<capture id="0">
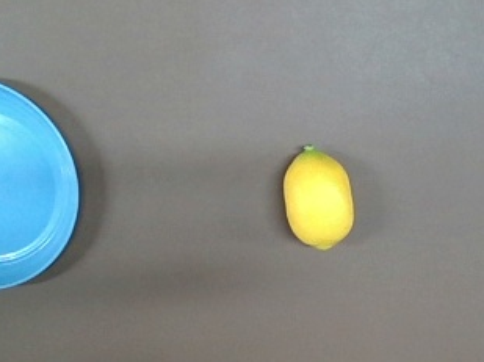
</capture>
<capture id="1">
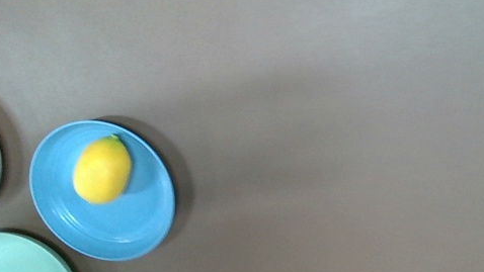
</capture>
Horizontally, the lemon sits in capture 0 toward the right.
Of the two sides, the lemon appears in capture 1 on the left.
